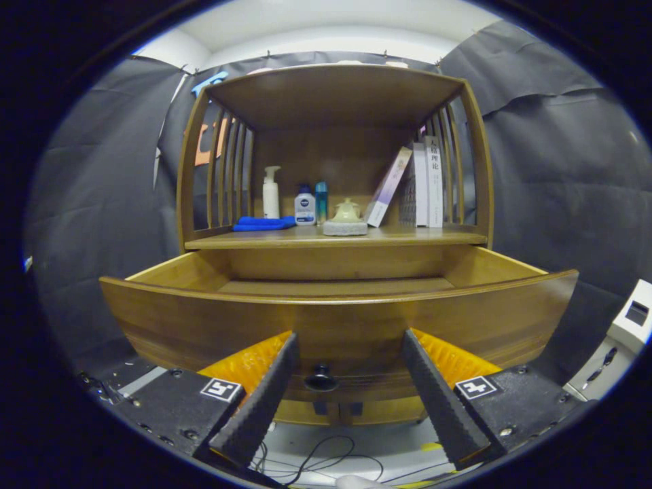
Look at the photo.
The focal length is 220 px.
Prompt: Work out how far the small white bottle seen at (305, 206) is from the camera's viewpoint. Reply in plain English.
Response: Looks like 61.8 cm.

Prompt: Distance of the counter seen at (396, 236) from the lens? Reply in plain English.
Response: Somewhere near 34.5 cm.

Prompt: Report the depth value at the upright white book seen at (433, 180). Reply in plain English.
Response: Roughly 46.0 cm from the viewpoint.

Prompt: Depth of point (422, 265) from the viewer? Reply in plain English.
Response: 43.1 cm, roughly.

